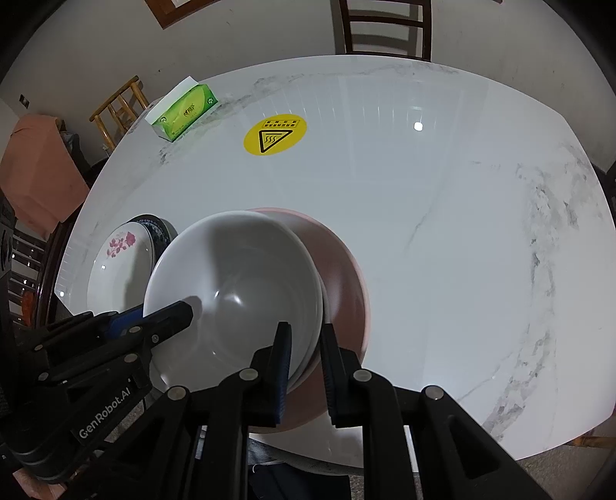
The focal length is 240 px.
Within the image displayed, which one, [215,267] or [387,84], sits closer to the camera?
[215,267]

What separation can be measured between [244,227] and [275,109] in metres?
0.307

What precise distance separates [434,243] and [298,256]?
0.154m

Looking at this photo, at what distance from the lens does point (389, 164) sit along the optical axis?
0.249m

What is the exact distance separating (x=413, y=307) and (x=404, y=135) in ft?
0.733

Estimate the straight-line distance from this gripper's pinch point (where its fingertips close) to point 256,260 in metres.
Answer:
0.061

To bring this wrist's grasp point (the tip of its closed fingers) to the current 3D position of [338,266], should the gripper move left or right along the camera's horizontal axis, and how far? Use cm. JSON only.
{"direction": "right", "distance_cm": 1.9}

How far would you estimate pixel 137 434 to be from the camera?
0.139 ft

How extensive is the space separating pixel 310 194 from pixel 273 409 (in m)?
0.230

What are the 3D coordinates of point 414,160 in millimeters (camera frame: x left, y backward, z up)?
(-134, -244, 127)

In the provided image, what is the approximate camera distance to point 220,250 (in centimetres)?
15.5

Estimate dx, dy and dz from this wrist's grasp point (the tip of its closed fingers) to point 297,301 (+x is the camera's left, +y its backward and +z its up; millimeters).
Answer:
(5, -25, 13)

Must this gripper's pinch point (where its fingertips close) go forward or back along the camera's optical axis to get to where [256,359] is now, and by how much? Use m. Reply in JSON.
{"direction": "back", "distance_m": 0.037}

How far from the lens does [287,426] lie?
0.112 meters

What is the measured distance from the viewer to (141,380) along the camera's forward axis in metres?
0.075

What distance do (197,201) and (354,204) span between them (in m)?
0.209

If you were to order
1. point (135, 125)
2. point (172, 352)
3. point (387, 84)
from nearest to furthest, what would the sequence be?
point (172, 352) < point (387, 84) < point (135, 125)

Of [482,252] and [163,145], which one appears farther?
[163,145]

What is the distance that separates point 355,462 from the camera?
0.159 meters

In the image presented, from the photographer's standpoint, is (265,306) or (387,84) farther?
(387,84)

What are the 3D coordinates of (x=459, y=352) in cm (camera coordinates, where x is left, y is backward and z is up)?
(-14.2, -17.1, -7.9)

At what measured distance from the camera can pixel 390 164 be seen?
0.249 metres

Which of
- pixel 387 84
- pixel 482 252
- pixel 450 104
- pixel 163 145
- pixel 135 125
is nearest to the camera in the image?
pixel 482 252

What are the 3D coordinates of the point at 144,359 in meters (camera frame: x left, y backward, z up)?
(0.079, -0.092, -0.046)

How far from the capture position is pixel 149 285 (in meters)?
0.130

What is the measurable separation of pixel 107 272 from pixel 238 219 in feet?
0.981

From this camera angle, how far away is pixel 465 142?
23.8 cm
